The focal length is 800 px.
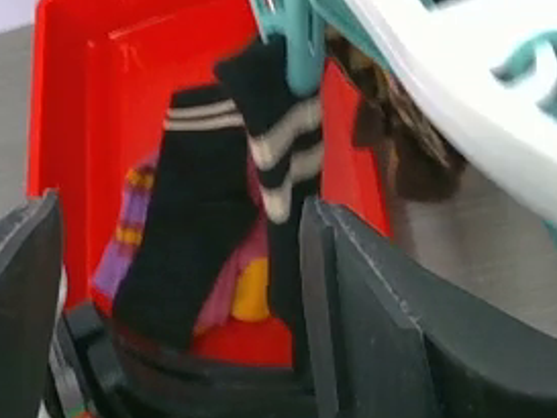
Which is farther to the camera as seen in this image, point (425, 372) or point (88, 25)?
point (88, 25)

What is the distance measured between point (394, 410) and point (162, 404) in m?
0.214

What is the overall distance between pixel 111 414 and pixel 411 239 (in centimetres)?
39.9

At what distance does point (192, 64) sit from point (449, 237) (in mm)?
301

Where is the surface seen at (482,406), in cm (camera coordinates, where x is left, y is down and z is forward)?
(-1.5, 1.5, 6.5)

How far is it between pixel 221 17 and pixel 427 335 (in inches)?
28.61

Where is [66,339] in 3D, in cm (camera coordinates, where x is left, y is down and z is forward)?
(7.7, 4.7, 28.9)

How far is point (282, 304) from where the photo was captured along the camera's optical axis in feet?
1.022

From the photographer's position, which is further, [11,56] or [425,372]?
[11,56]

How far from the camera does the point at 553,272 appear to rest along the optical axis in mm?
601

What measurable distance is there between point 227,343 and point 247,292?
0.143 ft

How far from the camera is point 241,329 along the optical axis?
0.645 meters

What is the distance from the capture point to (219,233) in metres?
0.647

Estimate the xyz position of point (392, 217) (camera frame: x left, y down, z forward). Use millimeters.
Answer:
(-89, 5, 654)

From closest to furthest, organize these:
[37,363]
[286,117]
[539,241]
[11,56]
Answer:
1. [37,363]
2. [286,117]
3. [539,241]
4. [11,56]

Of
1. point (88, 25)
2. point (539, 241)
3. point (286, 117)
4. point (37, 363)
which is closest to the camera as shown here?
point (37, 363)

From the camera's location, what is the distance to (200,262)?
0.643 metres

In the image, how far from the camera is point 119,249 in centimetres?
67.8

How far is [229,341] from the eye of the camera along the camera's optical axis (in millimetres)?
644

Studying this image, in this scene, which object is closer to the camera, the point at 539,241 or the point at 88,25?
the point at 539,241

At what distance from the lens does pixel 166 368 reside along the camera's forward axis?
321mm

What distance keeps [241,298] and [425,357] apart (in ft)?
1.847

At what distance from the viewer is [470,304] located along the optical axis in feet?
0.322
